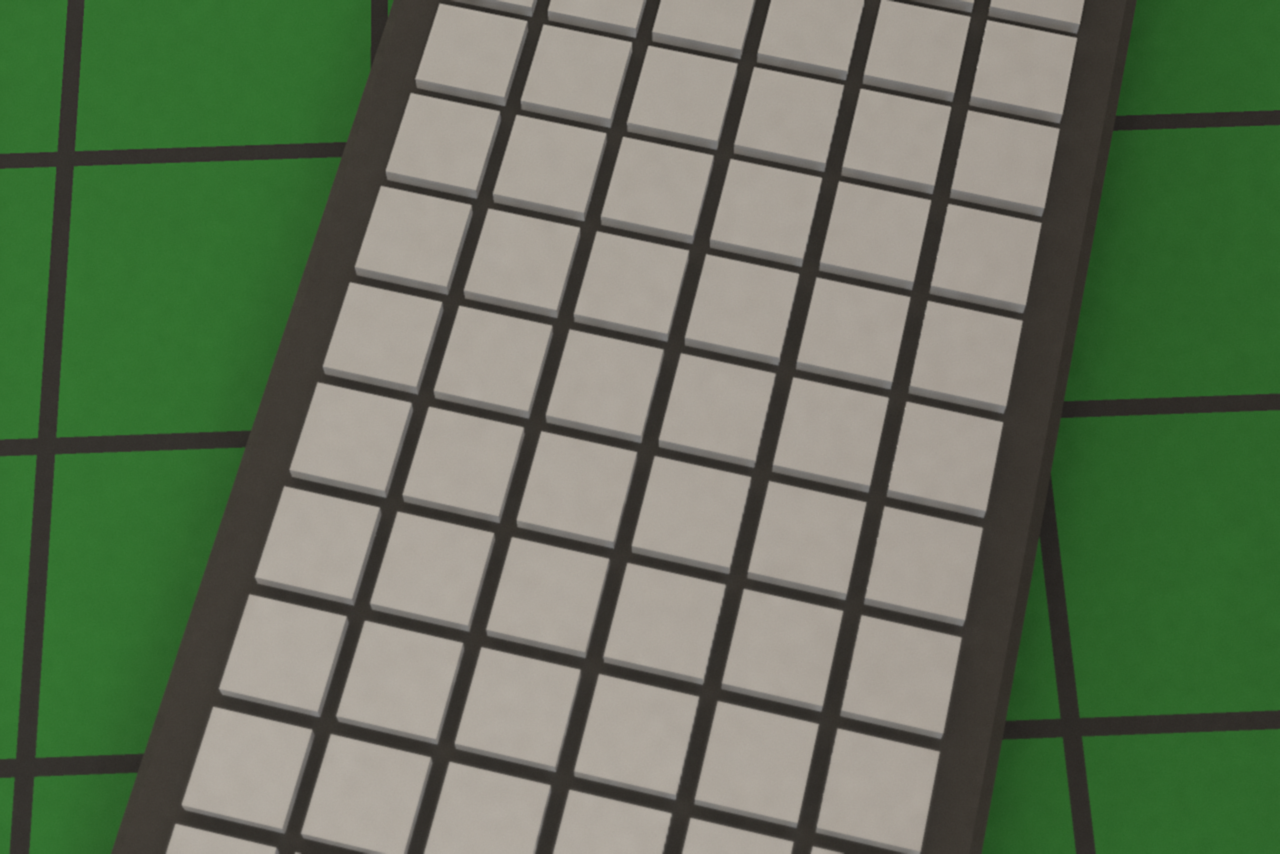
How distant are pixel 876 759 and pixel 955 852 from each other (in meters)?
0.02

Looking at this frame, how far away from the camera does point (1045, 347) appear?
39.6 centimetres

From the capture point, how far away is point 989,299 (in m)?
0.40

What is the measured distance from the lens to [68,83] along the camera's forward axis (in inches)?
17.05

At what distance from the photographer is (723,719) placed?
0.37 meters

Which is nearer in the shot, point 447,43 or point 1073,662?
point 1073,662

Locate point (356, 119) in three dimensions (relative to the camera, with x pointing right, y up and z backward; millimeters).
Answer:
(-50, 54, -416)

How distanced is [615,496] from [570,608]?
2.0 centimetres

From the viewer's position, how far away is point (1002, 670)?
14.70 inches

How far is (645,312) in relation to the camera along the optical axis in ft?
1.30

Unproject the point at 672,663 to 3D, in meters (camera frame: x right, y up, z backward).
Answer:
(0.005, -0.037, -0.371)

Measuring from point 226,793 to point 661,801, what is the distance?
6.7 cm

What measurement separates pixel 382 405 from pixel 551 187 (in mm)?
49

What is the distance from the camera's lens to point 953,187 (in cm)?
40.5

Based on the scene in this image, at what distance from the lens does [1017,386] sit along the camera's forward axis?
1.290 ft

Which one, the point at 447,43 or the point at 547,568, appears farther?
the point at 447,43

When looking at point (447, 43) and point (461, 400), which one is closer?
point (461, 400)

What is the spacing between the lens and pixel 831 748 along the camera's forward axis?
1.208 feet

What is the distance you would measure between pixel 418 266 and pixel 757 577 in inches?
3.09

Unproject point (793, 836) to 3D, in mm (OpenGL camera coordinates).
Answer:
(23, -63, -363)

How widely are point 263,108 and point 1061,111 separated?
14.3cm
